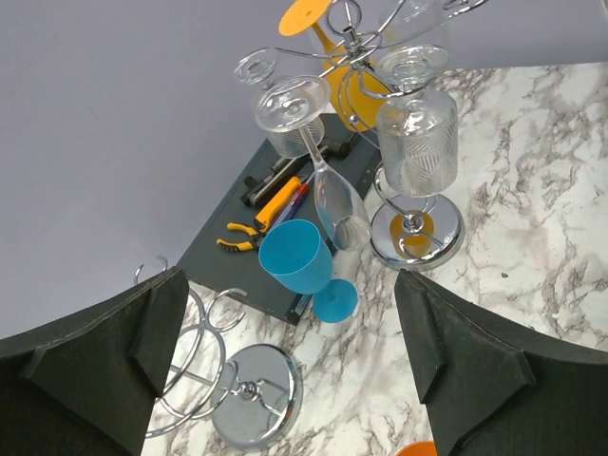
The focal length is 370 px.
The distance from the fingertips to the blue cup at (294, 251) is 37 cm.
